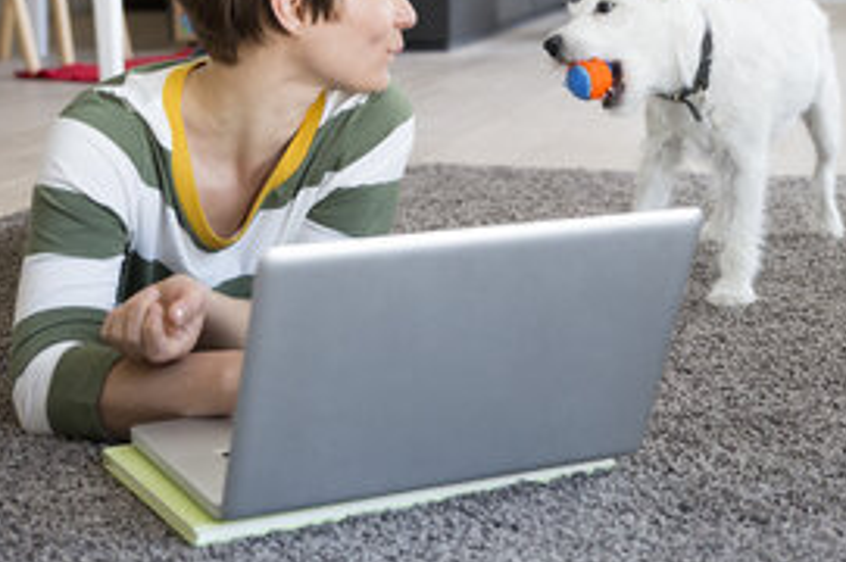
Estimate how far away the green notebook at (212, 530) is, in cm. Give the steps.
Opposite edges: (102, 457), (607, 469)
Physical span ≈ 38.7 cm
Apparent span = √((607 - 102)² + (469 - 457)²) = 505 px
Focal length ≈ 1550 px
Depth = focal length × physical span / apparent span = 1550 × 38.7 / 505 = 118.8 cm
